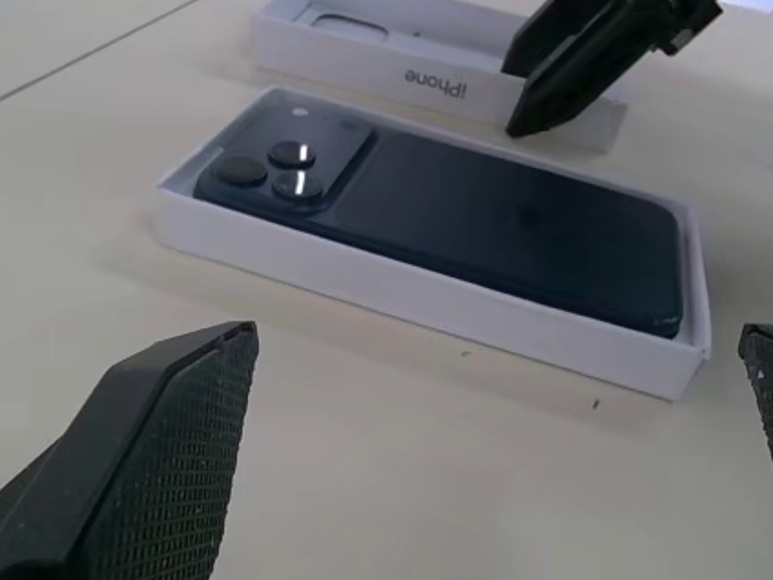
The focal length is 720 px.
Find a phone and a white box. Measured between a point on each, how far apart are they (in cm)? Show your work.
Phone: pixel (340, 186), depth ≈ 23.2 cm
White box: pixel (637, 360), depth ≈ 21.0 cm
Difference in the image plane ≈ 10.5 cm
Depth difference = 23.2 - 21.0 = 2.2 cm
Total distance = √(difference in the image plane² + depth difference²) = √(10.5² + 2.2²) = 10.7 cm
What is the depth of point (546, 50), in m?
0.339
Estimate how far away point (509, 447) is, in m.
0.194
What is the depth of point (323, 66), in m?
0.342
